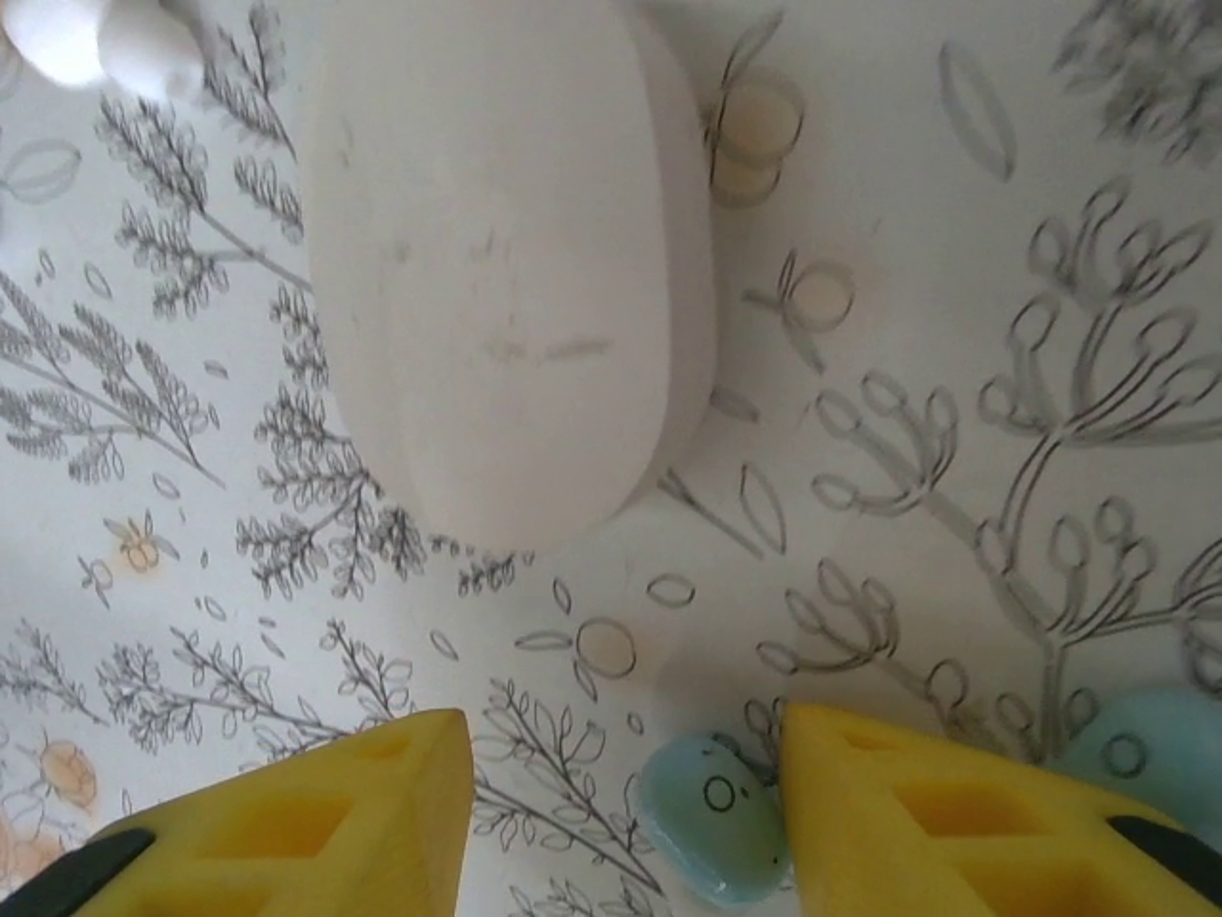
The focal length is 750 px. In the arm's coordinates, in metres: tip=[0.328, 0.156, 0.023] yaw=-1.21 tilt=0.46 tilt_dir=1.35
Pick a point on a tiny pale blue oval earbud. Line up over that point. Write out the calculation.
Tiny pale blue oval earbud: at (711, 841)
Where the gripper would land: (654, 701)
Offset right in the image ~ 0.010 m
Offset up in the image ~ -0.012 m
Image right, in the arm's axes = (cos(yaw), sin(yaw)) = (cos(-1.21), sin(-1.21)) = (0.353, -0.936)
Image up, in the arm's axes = (-sin(yaw), cos(yaw)) = (0.936, 0.353)
Move = offset right * image right + offset up * image up = 0.010 * (0.353, -0.936) + (-0.012) * (0.936, 0.353) = (-0.008, -0.014) m
Target = tip + move = (0.328, 0.156) + (-0.008, -0.014) = (0.320, 0.142) m
Length of the move = sqrt((-0.008)**2 + (-0.014)**2) = 0.016 m
Lined up already (within 0.02 m)? 0.016 < 0.02, so yes
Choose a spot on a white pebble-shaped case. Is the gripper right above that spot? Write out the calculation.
White pebble-shaped case: at (506, 268)
Where the gripper would land: (654, 701)
Offset right in the image ~ -0.004 m
Offset up in the image ~ 0.057 m
Image right, in the arm's axes = (cos(yaw), sin(yaw)) = (cos(-1.21), sin(-1.21)) = (0.353, -0.936)
Image up, in the arm's axes = (-sin(yaw), cos(yaw)) = (0.936, 0.353)
Move = offset right * image right + offset up * image up = -0.004 * (0.353, -0.936) + 0.057 * (0.936, 0.353) = (0.052, 0.024) m
Target = tip + move = (0.328, 0.156) + (0.052, 0.024) = (0.380, 0.180) m
Length of the move = sqrt(0.052**2 + 0.024**2) = 0.057 m
Lined up (within 0.02 m)? 0.057 >= 0.02, so no
